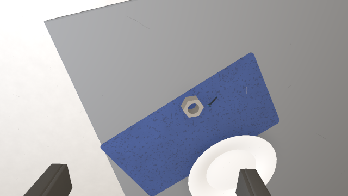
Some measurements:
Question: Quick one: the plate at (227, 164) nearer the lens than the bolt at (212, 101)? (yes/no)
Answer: No.

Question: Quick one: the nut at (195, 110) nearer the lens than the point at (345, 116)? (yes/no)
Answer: Yes.

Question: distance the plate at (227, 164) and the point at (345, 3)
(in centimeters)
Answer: 43.2

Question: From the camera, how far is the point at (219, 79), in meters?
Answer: 0.458

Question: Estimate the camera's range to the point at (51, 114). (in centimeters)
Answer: 127.9

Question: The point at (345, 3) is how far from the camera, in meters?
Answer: 0.441

